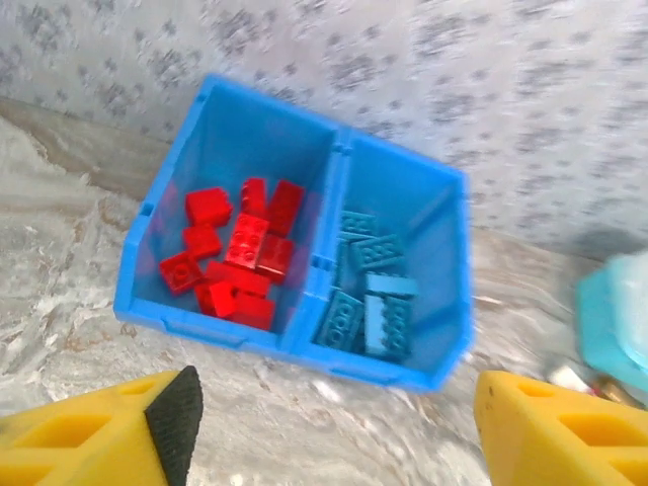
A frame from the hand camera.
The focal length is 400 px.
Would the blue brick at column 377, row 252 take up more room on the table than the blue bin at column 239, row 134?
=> No.
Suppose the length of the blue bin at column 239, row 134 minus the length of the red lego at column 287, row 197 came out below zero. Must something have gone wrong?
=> Yes.
